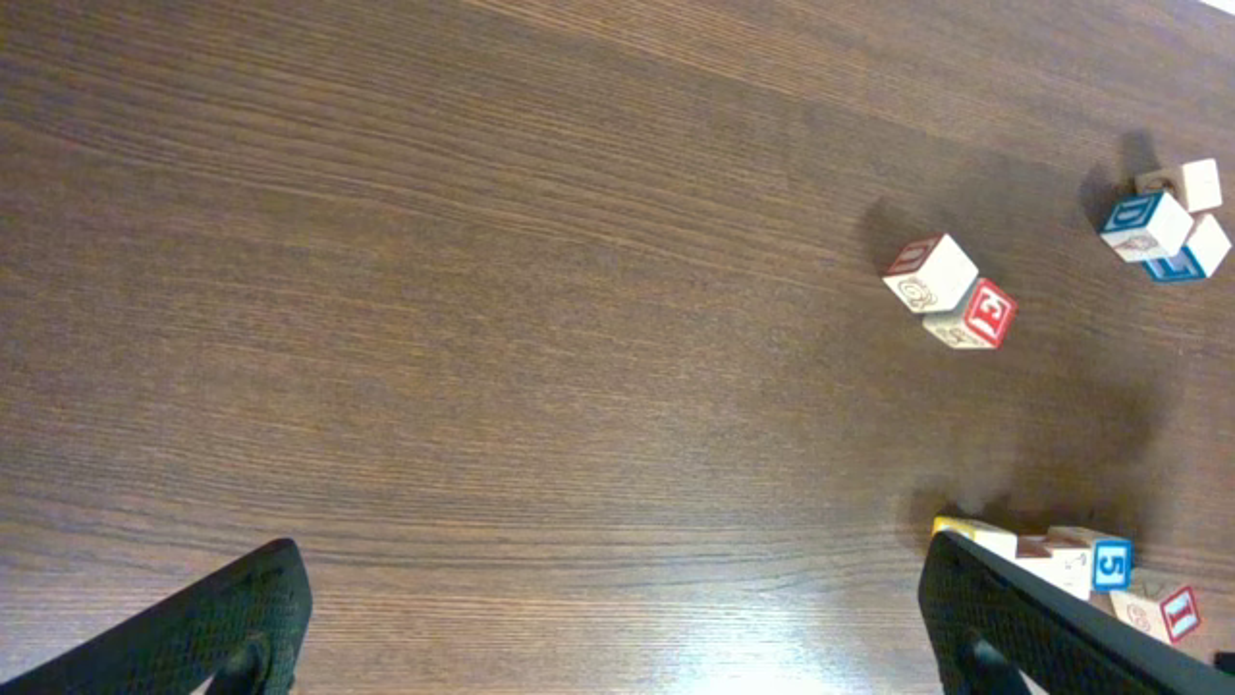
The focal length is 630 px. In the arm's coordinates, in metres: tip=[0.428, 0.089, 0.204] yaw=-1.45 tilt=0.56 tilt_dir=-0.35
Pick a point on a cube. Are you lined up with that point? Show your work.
Cube: pixel (933, 271)
Where the gripper would land: (496, 434)
Gap right in the picture ≈ 0.229 m
Gap up in the picture ≈ 0.086 m
Picture right, in the arm's axes = (cos(yaw), sin(yaw)) = (cos(-1.45), sin(-1.45)) = (0.121, -0.993)
Picture up, in the arm's axes = (-sin(yaw), cos(yaw)) = (0.993, 0.121)
Move = gap right · picture right + gap up · picture up = 0.229 · (0.121, -0.993) + 0.086 · (0.993, 0.121) = (0.113, -0.217) m
Goal = tip + move = (0.428, 0.089) + (0.113, -0.217) = (0.541, -0.128) m
Length of the move = √(0.113² + (-0.217)²) = 0.245 m
Lined up (within 0.02 m)? 0.245 ≥ 0.02, so no
